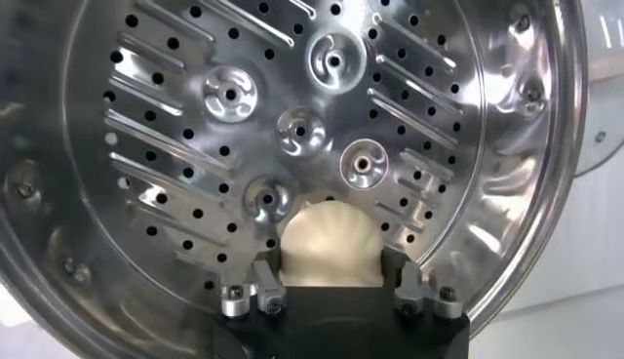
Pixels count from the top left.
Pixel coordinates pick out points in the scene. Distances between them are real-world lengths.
The Euclidean distance from pixel [290, 15] to pixel [331, 322] measures 7 inches.
The depth at pixel [206, 76] is 8 inches.
The vector from pixel [27, 36] to pixel [267, 302] has a length of 7 inches.
